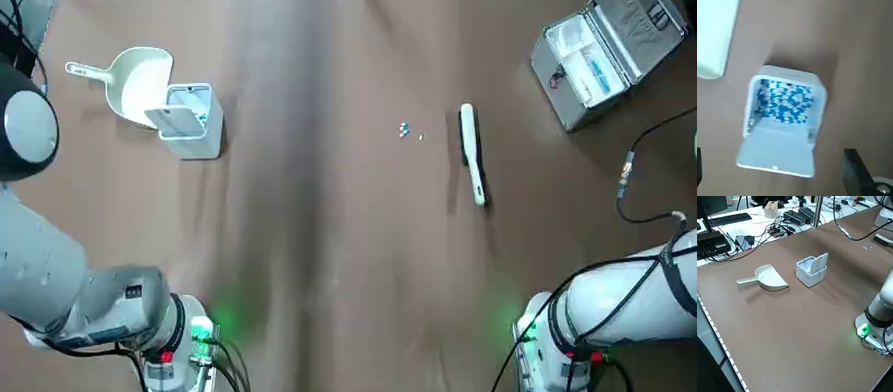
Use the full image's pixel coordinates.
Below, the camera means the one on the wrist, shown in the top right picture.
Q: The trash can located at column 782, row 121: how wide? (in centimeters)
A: About 15.1 centimeters across.
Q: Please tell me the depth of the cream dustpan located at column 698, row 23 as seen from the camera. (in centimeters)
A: About 55.8 centimeters from the camera.
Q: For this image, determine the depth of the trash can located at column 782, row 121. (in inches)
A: It's roughly 23.7 inches from the lens.
